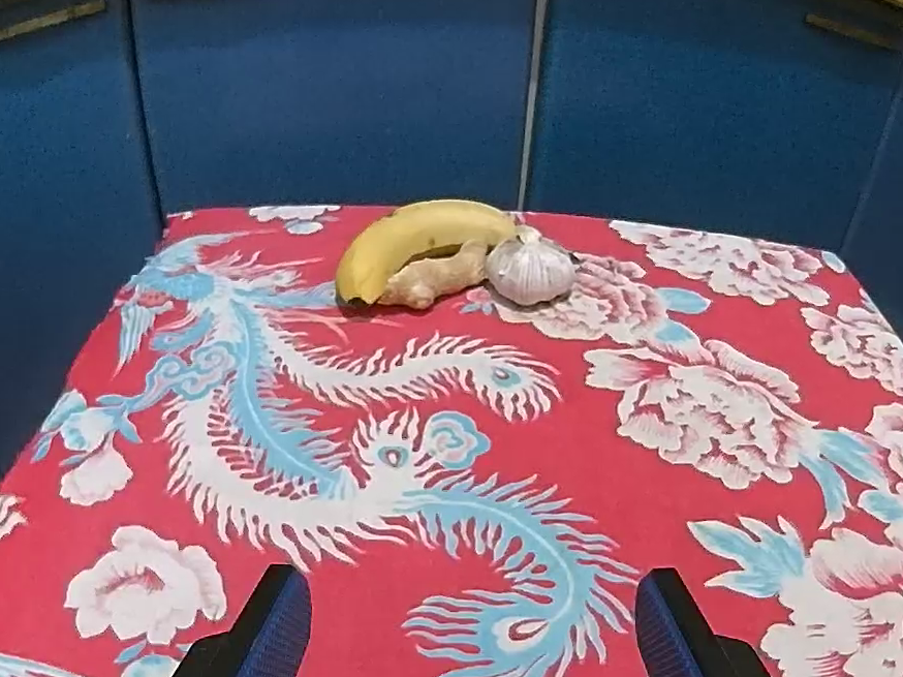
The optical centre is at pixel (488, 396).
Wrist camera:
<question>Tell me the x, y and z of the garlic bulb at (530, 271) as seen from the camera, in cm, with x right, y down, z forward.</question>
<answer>[3.1, -8.4, 37.7]</answer>
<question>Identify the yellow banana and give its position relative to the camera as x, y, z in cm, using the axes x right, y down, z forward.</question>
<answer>[-3.1, -12.6, 41.6]</answer>
